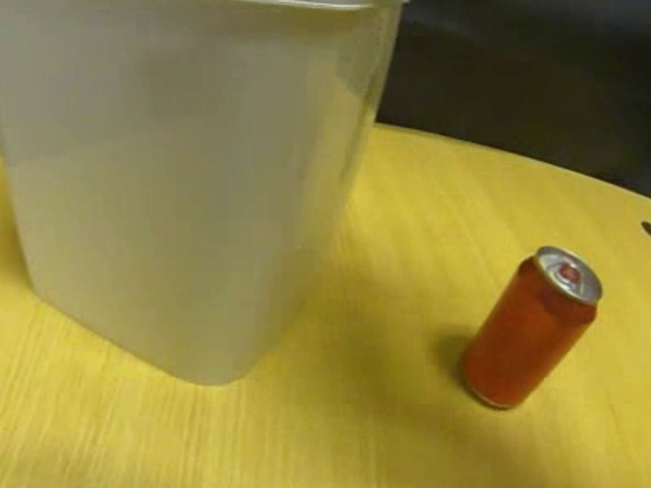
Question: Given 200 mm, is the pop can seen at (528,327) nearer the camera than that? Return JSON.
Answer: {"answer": false}

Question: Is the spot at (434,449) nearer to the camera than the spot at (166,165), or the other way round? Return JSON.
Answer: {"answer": "spot at (166,165)"}

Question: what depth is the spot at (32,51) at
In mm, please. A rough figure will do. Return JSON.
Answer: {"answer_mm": 191}

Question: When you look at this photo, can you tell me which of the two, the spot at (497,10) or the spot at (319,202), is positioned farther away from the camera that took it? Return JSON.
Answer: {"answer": "spot at (497,10)"}

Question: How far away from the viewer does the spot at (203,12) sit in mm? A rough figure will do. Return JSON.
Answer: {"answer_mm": 165}

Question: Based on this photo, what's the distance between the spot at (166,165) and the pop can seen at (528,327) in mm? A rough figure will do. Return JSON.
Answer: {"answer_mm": 231}

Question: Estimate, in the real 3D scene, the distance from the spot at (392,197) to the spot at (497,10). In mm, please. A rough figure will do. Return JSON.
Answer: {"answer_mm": 310}

